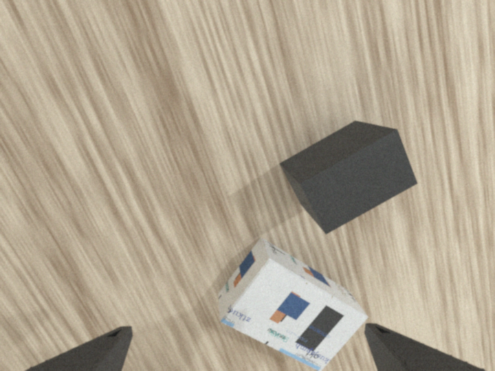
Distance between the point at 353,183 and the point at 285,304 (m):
0.074
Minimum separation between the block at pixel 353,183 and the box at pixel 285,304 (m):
0.028
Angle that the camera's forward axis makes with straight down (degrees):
18
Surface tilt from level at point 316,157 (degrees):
90
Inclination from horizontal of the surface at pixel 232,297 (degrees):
90
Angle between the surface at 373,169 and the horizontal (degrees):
0
